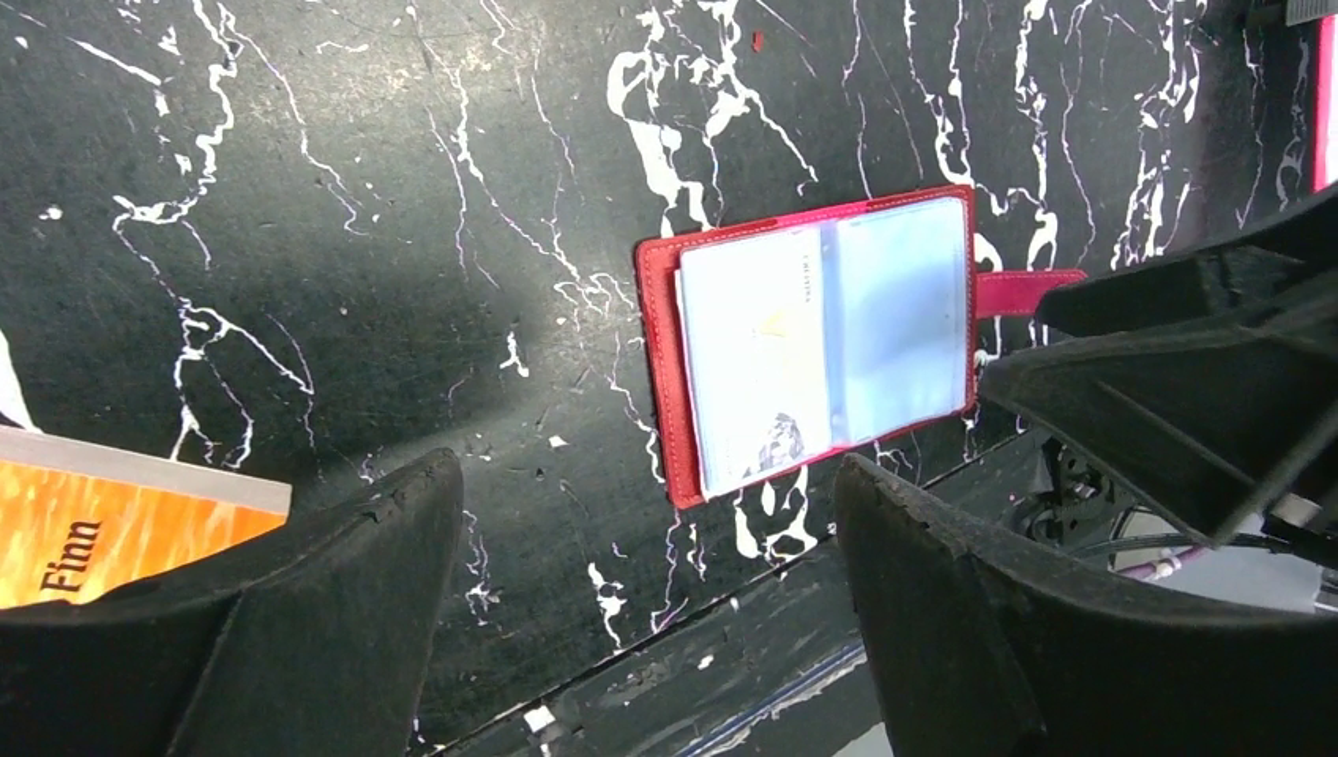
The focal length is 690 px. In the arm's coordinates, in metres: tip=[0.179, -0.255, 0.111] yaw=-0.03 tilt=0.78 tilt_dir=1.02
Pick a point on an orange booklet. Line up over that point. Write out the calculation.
Orange booklet: at (114, 513)
Going straight down, the gripper lands at: (525, 381)
Gap right in the picture ≈ -0.113 m
Gap up in the picture ≈ -0.019 m
Picture right, in the arm's axes = (cos(yaw), sin(yaw)) = (cos(-0.03), sin(-0.03)) = (1.000, -0.030)
Picture up, in the arm's axes = (-sin(yaw), cos(yaw)) = (0.030, 1.000)
Move = gap right * picture right + gap up * picture up = -0.113 * (1.000, -0.030) + (-0.019) * (0.030, 1.000) = (-0.114, -0.016) m
New position = tip + move = (0.179, -0.255) + (-0.114, -0.016) = (0.065, -0.271) m
Distance to move = sqrt((-0.114)^2 + (-0.016)^2) = 0.115 m
Lined up before moving (within 0.02 m)? 0.115 >= 0.02, so no
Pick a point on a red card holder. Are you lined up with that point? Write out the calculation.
Red card holder: at (1005, 292)
Going straight down, the gripper lands at: (525, 381)
Gap right in the picture ≈ 0.219 m
Gap up in the picture ≈ 0.024 m
Picture right, in the arm's axes = (cos(yaw), sin(yaw)) = (cos(-0.03), sin(-0.03)) = (1.000, -0.030)
Picture up, in the arm's axes = (-sin(yaw), cos(yaw)) = (0.030, 1.000)
Move = gap right * picture right + gap up * picture up = 0.219 * (1.000, -0.030) + 0.024 * (0.030, 1.000) = (0.220, 0.017) m
New position = tip + move = (0.179, -0.255) + (0.220, 0.017) = (0.399, -0.238) m
Distance to move = sqrt(0.220^2 + 0.017^2) = 0.221 m
Lined up (within 0.02 m)? 0.221 >= 0.02, so no
